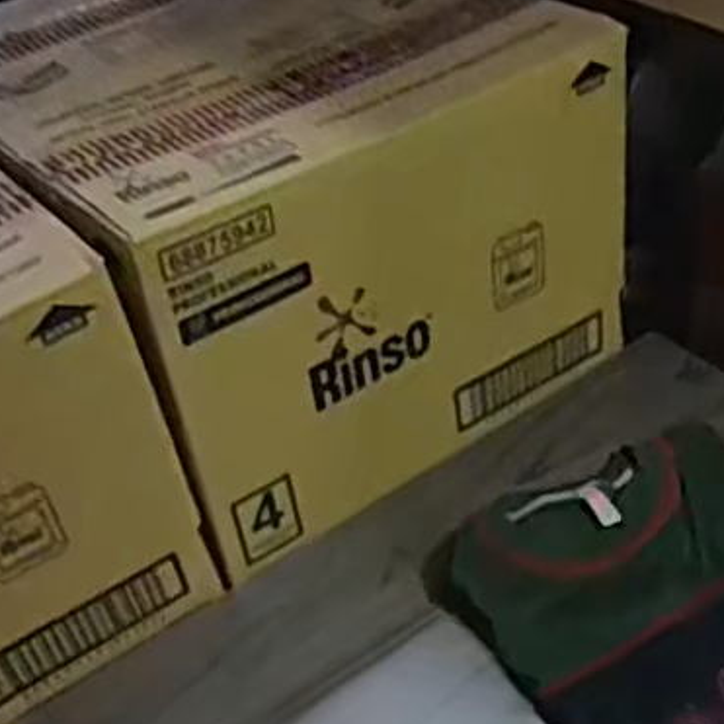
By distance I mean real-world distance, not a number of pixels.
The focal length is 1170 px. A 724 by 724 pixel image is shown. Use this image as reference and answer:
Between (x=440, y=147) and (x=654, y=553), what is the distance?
0.304 m

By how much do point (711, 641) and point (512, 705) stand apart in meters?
0.133

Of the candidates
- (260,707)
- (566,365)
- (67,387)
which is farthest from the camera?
(566,365)

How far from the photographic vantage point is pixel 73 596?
759mm

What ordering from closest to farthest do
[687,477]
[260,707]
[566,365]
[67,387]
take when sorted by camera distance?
[67,387] < [260,707] < [687,477] < [566,365]

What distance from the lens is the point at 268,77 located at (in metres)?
0.832

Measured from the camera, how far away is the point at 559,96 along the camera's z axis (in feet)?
2.596

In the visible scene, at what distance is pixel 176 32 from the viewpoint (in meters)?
0.910

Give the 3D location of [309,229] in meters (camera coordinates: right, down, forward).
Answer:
(-0.032, -0.081, 0.733)

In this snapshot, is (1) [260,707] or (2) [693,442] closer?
(1) [260,707]

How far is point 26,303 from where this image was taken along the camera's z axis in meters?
0.646

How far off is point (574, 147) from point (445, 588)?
0.323 metres

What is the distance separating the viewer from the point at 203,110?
0.800 metres

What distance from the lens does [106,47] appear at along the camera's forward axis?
90.0cm

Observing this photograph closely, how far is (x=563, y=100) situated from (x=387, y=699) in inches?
16.31

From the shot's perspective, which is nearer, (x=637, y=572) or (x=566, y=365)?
(x=637, y=572)

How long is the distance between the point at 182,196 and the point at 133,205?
0.029m

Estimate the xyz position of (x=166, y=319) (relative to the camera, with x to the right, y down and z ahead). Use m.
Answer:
(-0.114, -0.025, 0.705)

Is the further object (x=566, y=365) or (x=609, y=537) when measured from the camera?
(x=566, y=365)

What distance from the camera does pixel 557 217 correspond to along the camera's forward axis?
86.3 cm

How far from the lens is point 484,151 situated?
778 millimetres

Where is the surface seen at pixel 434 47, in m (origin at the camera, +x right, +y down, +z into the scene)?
(0.051, -0.218, 0.832)

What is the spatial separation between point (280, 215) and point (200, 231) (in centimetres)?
5.3
